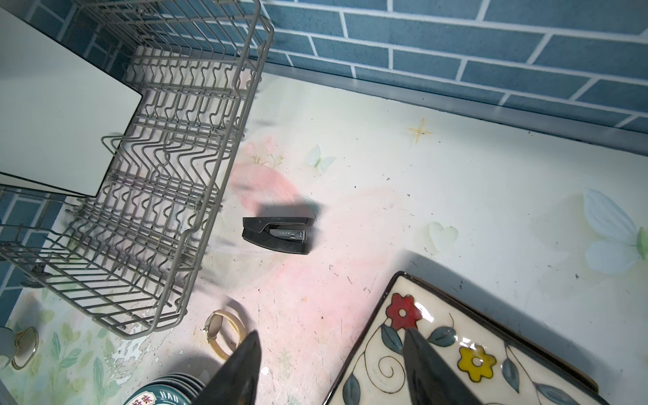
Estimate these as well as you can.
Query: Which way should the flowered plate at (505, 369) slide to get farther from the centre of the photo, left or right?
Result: Right
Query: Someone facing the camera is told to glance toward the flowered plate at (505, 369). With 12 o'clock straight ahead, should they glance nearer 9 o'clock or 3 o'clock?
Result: 9 o'clock
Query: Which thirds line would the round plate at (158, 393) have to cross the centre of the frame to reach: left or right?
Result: Right
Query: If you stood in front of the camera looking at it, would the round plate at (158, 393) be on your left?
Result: No
